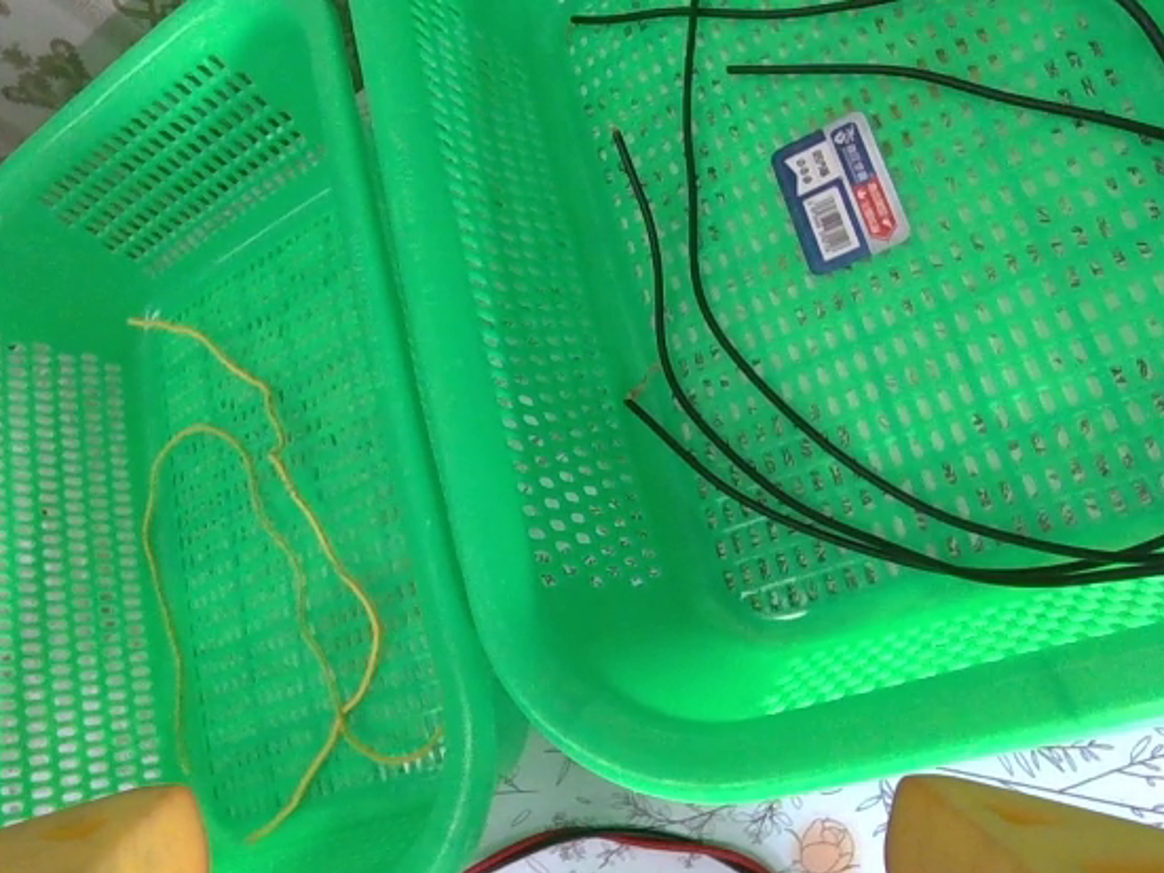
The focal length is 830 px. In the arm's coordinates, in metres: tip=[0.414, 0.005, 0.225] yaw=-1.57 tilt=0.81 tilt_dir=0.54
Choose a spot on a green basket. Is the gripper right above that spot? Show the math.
Green basket: at (199, 195)
Going straight down, the gripper lands at: (778, 756)
Error right in the image ~ -0.281 m
Error up in the image ~ 0.271 m
Image right, in the arm's axes = (cos(yaw), sin(yaw)) = (cos(-1.57), sin(-1.57)) = (0.001, -1.000)
Image up, in the arm's axes = (-sin(yaw), cos(yaw)) = (1.000, 0.001)
Move = error right * image right + error up * image up = -0.281 * (0.001, -1.000) + 0.271 * (1.000, 0.001) = (0.271, 0.281) m
Goal = tip + move = (0.414, 0.005) + (0.271, 0.281) = (0.685, 0.286) m
Distance to move = sqrt(0.271**2 + 0.281**2) = 0.390 m
Lined up (within 0.02 m)? 0.390 >= 0.02, so no
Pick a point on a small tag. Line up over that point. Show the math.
Small tag: at (833, 174)
Going straight down, the gripper lands at: (778, 756)
Error right in the image ~ 0.019 m
Error up in the image ~ 0.196 m
Image right, in the arm's axes = (cos(yaw), sin(yaw)) = (cos(-1.57), sin(-1.57)) = (0.001, -1.000)
Image up, in the arm's axes = (-sin(yaw), cos(yaw)) = (1.000, 0.001)
Move = error right * image right + error up * image up = 0.019 * (0.001, -1.000) + 0.196 * (1.000, 0.001) = (0.196, -0.019) m
Goal = tip + move = (0.414, 0.005) + (0.196, -0.019) = (0.610, -0.014) m
Distance to move = sqrt(0.196**2 + (-0.019)**2) = 0.197 m
Lined up to begin with (within 0.02 m)? 0.197 >= 0.02, so no
